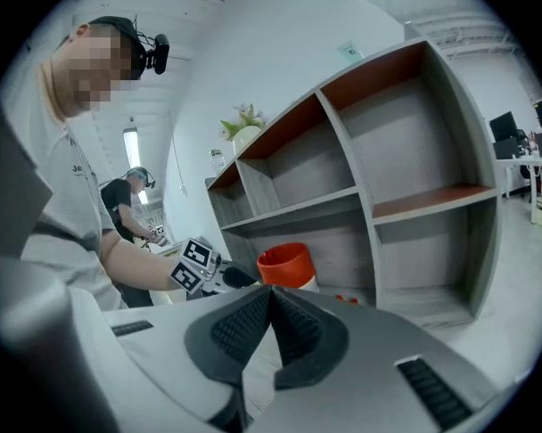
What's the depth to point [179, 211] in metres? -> 1.873 metres
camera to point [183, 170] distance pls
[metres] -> 1.271 metres
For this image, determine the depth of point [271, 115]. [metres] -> 0.418 metres
